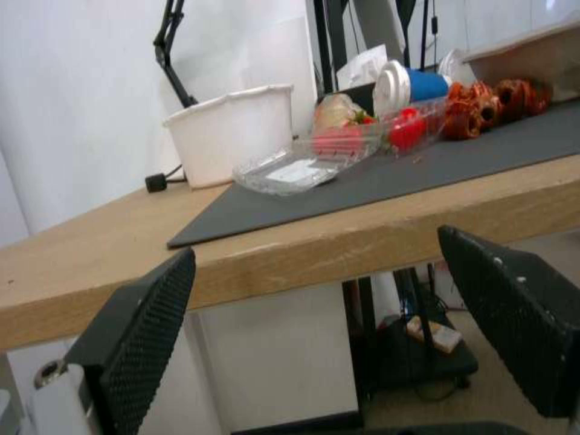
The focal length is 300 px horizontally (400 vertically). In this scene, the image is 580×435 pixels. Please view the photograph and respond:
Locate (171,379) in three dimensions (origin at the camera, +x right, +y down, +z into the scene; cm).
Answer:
(-40.5, 38.8, 98.2)

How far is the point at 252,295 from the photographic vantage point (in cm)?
18.1

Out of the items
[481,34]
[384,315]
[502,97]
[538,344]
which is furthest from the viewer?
[481,34]

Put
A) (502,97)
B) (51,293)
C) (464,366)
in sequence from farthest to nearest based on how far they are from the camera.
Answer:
(464,366) > (502,97) > (51,293)

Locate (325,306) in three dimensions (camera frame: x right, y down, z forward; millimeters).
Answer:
(104, 191, 921)

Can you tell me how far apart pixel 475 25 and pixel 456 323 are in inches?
77.64

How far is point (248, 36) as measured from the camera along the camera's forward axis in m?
0.750

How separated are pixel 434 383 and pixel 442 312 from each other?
0.921 feet

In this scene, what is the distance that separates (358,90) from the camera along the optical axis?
2.178 feet

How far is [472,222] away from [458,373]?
3.422 feet

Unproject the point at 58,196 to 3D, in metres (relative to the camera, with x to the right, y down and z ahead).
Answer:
(-0.699, -0.067, 0.864)

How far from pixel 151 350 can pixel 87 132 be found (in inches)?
37.17

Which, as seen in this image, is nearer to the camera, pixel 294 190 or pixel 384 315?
pixel 294 190

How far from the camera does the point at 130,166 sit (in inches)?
33.22

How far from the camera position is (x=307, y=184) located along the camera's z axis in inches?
9.80

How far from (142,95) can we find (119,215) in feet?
1.583

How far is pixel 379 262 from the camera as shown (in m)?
0.171

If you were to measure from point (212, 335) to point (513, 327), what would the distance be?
953mm

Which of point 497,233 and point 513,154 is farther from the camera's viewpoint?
point 513,154

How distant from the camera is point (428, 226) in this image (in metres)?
0.166

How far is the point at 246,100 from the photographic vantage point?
417 millimetres

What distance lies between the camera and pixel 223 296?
0.599 feet

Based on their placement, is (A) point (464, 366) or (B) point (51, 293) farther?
(A) point (464, 366)
